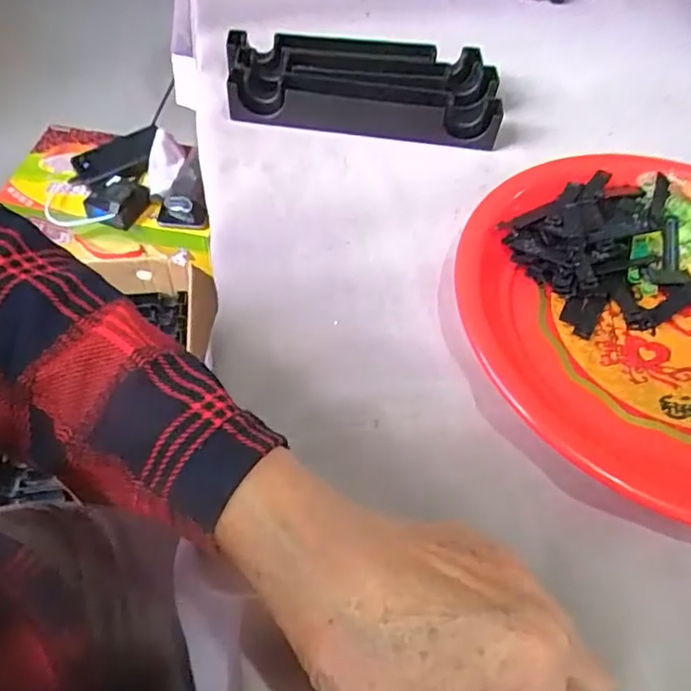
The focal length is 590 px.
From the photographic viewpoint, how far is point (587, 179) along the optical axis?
0.41 m

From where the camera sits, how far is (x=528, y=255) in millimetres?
366

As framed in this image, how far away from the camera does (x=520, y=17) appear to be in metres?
0.61

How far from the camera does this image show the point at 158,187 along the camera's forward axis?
3.170 feet

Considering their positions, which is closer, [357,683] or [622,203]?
[357,683]

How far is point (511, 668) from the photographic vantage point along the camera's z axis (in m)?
0.17

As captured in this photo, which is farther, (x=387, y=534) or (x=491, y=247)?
(x=491, y=247)

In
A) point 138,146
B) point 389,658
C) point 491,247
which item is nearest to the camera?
point 389,658

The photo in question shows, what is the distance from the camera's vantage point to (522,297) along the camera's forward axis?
361 millimetres

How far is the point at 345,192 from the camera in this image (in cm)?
40.2

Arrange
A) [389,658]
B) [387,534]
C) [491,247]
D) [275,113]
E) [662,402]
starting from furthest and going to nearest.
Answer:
[275,113] → [491,247] → [662,402] → [387,534] → [389,658]

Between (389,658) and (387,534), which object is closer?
(389,658)

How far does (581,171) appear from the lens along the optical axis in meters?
0.41

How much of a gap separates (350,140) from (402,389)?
0.22 meters

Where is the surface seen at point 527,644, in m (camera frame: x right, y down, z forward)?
(0.054, 0.089, 0.176)

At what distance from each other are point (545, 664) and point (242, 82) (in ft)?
1.34

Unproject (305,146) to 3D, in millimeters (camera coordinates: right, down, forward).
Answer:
(-30, -146, 435)

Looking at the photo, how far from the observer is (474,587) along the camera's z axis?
185 millimetres

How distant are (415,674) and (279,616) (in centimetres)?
4.2

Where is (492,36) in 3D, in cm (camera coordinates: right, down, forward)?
(15.2, -31.8, 61.0)

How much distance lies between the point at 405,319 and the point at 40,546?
0.24 metres

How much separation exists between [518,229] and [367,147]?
13.8cm

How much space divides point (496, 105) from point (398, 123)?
0.238ft
